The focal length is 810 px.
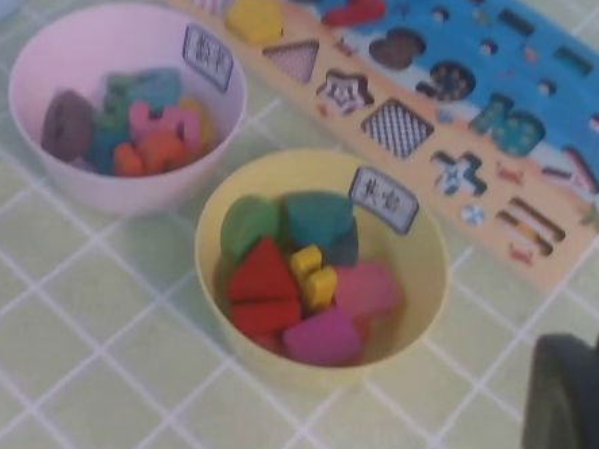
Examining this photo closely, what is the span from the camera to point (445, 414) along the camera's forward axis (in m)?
0.391

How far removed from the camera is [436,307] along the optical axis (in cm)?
37.6

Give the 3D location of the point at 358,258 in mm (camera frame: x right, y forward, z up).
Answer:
(31, 428, -18)

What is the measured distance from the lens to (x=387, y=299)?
0.406 meters

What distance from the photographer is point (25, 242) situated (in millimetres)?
416

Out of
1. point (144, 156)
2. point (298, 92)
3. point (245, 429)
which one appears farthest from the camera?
point (298, 92)

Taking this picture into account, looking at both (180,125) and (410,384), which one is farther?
(180,125)

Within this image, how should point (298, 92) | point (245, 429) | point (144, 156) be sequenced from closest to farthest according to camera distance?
point (245, 429) → point (144, 156) → point (298, 92)

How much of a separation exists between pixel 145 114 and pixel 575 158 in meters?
0.252

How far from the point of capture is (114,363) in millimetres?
385

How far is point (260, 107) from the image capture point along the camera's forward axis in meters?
0.488

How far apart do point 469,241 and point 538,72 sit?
14.5 cm

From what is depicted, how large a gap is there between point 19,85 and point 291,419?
8.62 inches

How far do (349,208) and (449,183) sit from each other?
0.258ft

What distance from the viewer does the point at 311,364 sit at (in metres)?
0.368

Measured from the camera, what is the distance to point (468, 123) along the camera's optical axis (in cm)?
49.6

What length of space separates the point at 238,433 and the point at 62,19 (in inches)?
9.43

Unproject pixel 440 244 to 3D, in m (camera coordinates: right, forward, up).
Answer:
(0.068, 0.397, -0.010)

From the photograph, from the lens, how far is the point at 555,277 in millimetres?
440

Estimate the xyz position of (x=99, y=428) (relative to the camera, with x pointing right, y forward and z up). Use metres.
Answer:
(-0.090, 0.366, -0.092)

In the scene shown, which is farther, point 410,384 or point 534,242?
point 534,242

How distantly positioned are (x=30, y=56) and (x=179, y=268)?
0.138m
